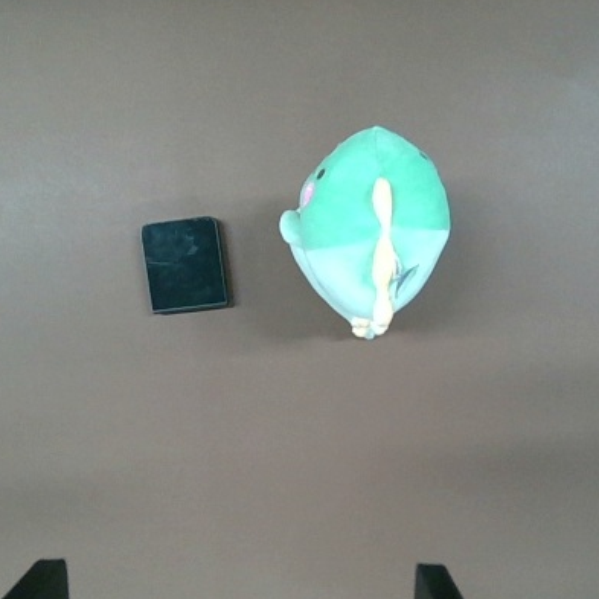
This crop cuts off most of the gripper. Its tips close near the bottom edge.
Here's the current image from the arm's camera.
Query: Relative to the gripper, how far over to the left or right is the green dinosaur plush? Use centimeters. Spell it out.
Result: Right: seven centimetres.
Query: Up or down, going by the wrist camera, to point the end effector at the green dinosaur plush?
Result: Up.
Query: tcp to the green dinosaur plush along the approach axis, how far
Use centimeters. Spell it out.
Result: Twenty-three centimetres.
